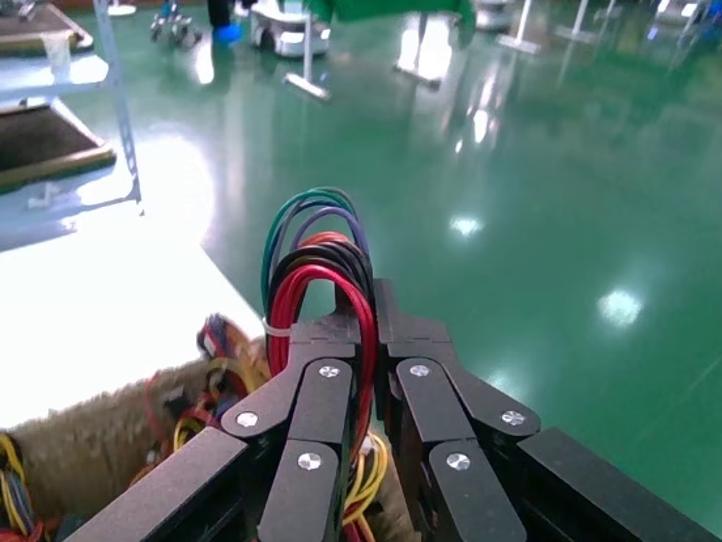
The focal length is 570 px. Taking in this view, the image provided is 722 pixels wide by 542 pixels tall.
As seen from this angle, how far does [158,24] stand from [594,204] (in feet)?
11.706

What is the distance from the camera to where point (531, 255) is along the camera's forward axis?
2.252m

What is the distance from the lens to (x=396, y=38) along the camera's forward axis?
15.612ft

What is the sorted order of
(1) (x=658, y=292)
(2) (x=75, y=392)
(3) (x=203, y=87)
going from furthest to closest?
(3) (x=203, y=87), (1) (x=658, y=292), (2) (x=75, y=392)

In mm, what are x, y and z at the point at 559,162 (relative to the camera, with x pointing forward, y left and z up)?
(2947, -989, 540)

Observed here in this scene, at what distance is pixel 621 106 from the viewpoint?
370.1cm

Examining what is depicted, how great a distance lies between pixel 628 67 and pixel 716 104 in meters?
0.802

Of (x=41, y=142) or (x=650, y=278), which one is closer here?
(x=41, y=142)

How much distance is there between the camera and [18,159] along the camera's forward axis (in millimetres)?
1608

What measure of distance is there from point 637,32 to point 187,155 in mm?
4427

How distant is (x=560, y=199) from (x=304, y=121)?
4.765ft

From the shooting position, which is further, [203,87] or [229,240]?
[203,87]

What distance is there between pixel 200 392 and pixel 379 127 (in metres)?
2.971

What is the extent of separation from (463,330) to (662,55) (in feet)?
13.165

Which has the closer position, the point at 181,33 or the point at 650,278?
the point at 650,278

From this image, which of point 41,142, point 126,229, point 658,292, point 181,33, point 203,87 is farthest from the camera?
point 181,33

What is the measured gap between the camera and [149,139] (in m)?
2.916

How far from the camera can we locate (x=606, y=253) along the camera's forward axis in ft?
7.526

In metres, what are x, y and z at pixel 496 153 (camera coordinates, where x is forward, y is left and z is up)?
(3.005, -0.690, 0.600)

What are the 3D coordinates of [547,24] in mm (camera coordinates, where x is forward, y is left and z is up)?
(5360, -1686, 2244)

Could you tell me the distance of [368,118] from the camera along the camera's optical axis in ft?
10.840

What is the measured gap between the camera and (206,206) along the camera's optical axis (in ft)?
7.869

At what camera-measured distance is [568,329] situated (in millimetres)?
1906
